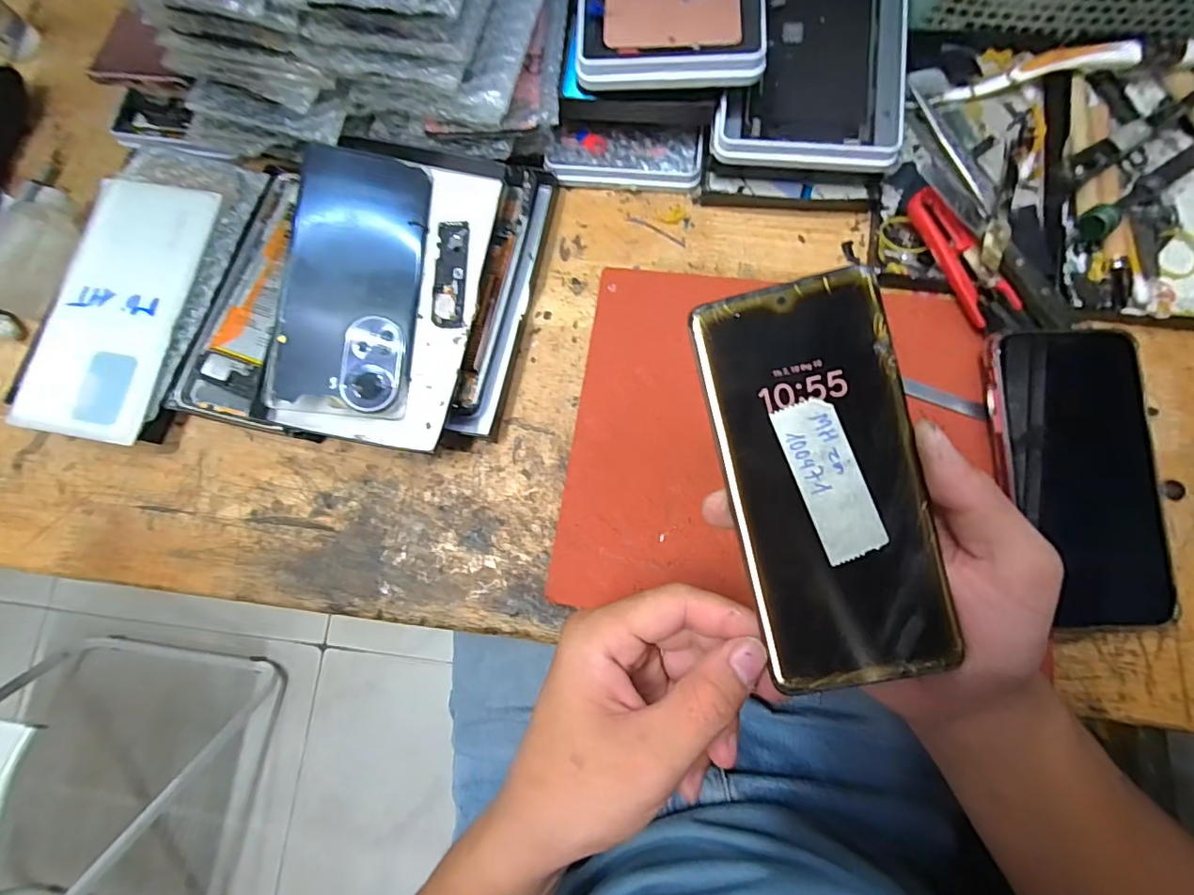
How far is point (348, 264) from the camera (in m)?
0.29
